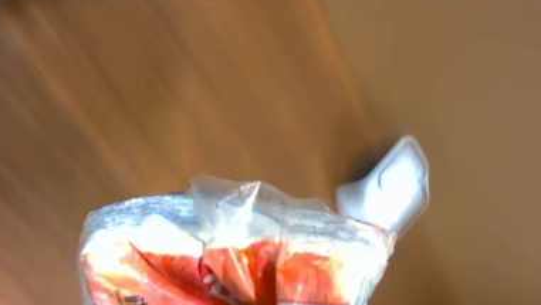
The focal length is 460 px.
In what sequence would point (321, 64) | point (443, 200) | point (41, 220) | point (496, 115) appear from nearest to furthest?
1. point (41, 220)
2. point (496, 115)
3. point (321, 64)
4. point (443, 200)

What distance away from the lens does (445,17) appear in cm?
56.5

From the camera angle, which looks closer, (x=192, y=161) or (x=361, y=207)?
(x=192, y=161)

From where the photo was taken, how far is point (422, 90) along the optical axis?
2.130ft

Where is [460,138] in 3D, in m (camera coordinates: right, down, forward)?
(0.281, -0.021, 0.660)

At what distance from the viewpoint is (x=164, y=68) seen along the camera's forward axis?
49.5cm

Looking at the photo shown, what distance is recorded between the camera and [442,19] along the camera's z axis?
0.569 m

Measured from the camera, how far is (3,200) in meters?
0.386

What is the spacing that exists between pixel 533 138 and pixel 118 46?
20.40 inches

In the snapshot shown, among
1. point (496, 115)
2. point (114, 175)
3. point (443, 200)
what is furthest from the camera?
point (443, 200)

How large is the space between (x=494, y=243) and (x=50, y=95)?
0.688 m

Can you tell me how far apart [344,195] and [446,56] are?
0.233 metres

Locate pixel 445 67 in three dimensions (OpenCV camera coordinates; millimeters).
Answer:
(235, -114, 605)

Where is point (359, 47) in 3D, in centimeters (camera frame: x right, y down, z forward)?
(13.2, -15.3, 67.3)

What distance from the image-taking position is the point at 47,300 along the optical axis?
39.9 cm

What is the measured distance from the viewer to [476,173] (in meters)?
0.679

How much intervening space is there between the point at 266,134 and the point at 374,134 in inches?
9.12

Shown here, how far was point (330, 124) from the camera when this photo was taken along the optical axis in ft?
2.191

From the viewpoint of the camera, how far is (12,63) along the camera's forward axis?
39.9cm

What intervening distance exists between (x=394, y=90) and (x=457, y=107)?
0.097m

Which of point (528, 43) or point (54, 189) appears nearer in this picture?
point (54, 189)

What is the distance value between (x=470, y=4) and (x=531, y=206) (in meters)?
0.320

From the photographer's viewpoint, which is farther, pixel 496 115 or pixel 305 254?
pixel 496 115
